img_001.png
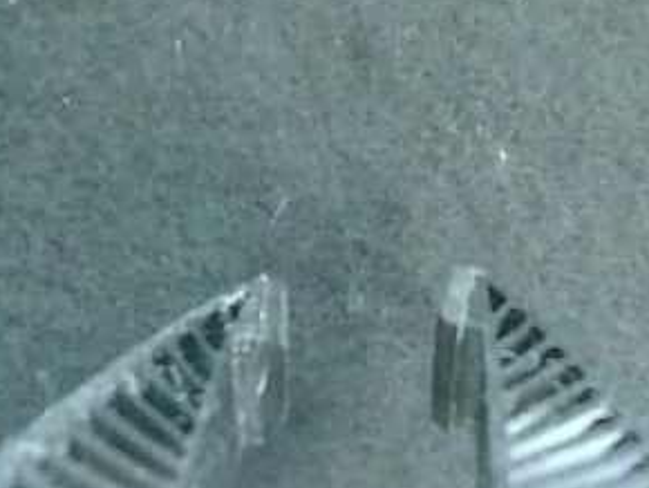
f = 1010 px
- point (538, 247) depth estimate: 0.169 metres.
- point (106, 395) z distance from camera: 0.109 metres.
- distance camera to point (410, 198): 0.167 metres.
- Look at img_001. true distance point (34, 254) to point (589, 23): 0.101 metres.
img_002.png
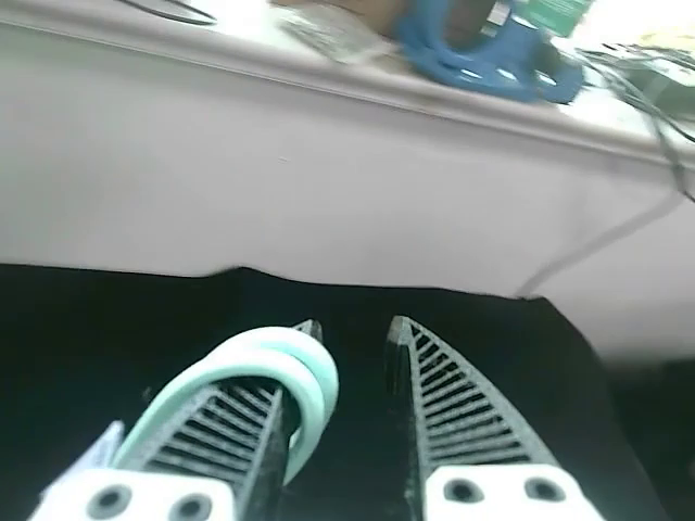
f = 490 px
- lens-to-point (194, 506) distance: 0.075 metres.
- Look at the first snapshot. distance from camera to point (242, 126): 0.165 metres.
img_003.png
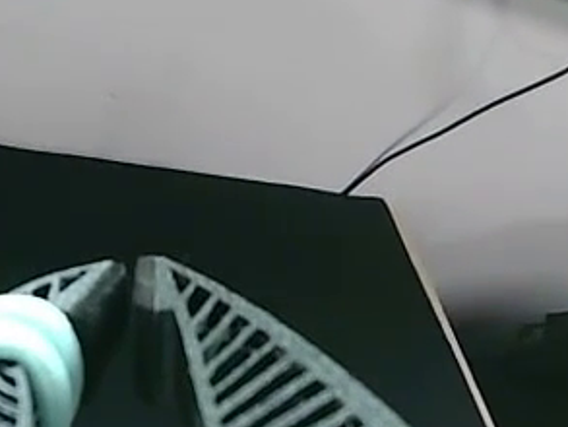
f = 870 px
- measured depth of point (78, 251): 0.498 metres.
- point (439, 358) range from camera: 0.575 metres.
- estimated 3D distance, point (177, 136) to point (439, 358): 0.218 metres.
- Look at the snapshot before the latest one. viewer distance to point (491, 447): 0.089 metres.
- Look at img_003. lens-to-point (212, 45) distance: 0.498 metres.
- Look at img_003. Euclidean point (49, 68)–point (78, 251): 0.106 metres.
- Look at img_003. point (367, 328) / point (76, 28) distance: 0.258 metres.
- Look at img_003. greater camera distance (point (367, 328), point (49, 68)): Point (367, 328).
